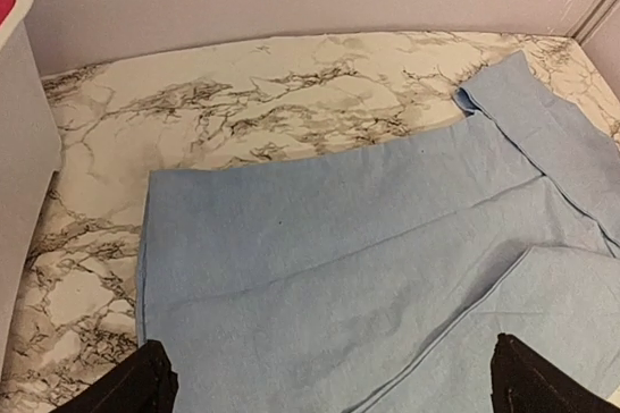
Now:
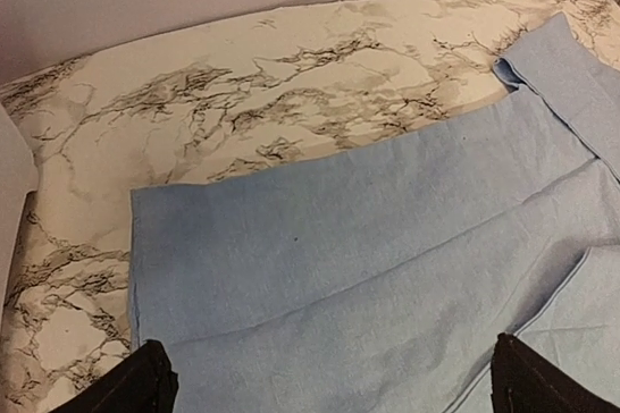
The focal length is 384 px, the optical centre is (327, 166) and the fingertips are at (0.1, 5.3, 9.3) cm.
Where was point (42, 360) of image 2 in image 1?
[52, 315]
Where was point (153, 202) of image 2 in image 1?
[167, 182]
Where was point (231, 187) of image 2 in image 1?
[230, 176]
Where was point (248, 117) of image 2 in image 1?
[244, 124]
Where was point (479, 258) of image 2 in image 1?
[432, 248]
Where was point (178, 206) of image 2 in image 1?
[187, 188]
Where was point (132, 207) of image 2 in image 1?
[149, 184]
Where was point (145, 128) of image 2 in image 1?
[158, 127]
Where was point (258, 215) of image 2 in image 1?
[250, 200]
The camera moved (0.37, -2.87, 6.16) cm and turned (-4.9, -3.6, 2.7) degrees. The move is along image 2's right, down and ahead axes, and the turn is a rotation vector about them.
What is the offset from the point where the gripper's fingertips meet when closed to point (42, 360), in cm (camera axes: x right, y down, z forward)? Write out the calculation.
Same point in image 1: (52, 315)
Lens distortion: too large to triangulate
Depth by eye: about 19.0 cm
Right of the camera: about -19.6 cm
Down from the camera: about 13.3 cm
From the fingertips = (right, down, depth) - fingertips = (-19.6, 13.3, 19.0) - (0.1, 5.3, 9.3) = (-19.7, 8.0, 9.7) cm
If I closed now, would that point be between the fingertips? no
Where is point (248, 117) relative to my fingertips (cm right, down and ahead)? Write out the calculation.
Same point in image 1: (244, 124)
Lens distortion: small
With the camera's turn undone = (244, 124) rotated by (4.9, 3.6, -2.7) degrees = (265, 94)
Shift in y = 94 - 117 = -23 px
Pixels from centre = 94 - 166 = -72 px
Depth = (focal length * move down - pixels from centre * move ahead) / shift = (384 * (-2.87) - (-72) * 6.16) / (-23) = (-1102.08 - (-443.52)) / (-23) = -658.56 / (-23) = 28.6 cm
Right of the camera: about -6.0 cm
Down from the camera: about -3.7 cm
From the fingertips = (right, down, depth) - fingertips = (-6.0, -3.7, 28.6) - (0.1, 5.3, 9.3) = (-6.1, -9.0, 19.3) cm
If I closed now, would that point be between the fingertips? no
